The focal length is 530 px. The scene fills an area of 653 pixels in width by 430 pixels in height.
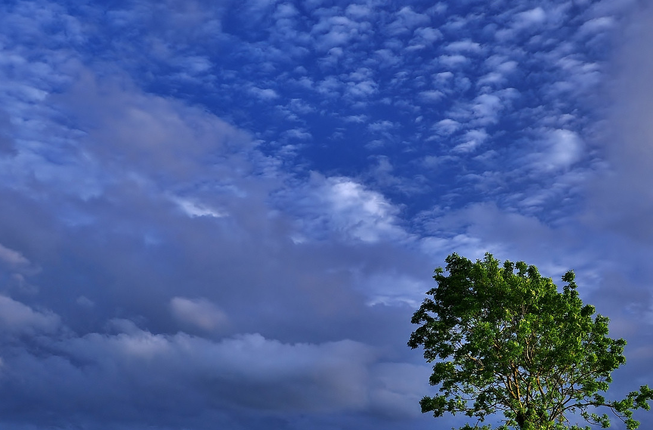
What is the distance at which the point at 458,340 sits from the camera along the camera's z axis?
101 ft

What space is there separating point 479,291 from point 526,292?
276 centimetres

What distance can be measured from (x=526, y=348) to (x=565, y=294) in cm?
468

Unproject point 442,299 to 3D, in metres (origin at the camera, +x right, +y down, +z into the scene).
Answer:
(7.20, 5.59, 32.25)

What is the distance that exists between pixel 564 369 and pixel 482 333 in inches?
232

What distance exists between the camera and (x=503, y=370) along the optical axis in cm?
2892

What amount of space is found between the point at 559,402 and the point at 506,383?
3.11 metres

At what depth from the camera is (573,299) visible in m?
31.2

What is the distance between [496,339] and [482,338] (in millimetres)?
1300

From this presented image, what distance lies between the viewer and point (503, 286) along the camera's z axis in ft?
97.1

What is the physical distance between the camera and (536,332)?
29.6 meters

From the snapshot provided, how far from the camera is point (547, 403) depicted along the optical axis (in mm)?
28853

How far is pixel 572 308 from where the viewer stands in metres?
30.1

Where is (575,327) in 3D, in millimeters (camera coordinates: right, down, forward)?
(14069, 6673, 29359)

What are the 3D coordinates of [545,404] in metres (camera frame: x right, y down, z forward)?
(12.41, 10.96, 28.83)

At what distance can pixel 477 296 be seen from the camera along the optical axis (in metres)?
30.7

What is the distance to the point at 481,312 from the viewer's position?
30882mm
